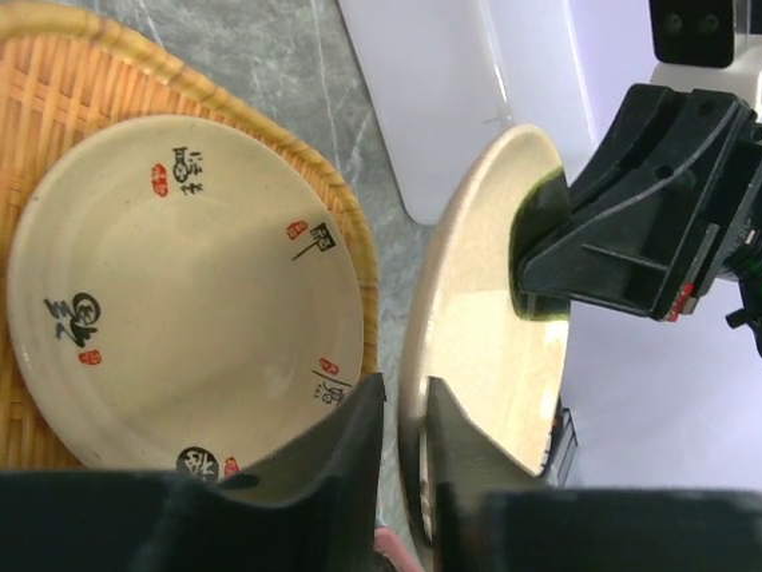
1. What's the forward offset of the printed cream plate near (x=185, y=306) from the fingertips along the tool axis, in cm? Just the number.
5.0
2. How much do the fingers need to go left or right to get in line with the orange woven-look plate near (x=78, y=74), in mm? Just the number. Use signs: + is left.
112
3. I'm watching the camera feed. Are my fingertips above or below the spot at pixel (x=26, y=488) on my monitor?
above
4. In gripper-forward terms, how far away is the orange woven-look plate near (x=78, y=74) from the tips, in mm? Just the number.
92
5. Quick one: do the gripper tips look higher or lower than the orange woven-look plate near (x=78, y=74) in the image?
lower
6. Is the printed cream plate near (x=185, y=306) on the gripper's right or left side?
left
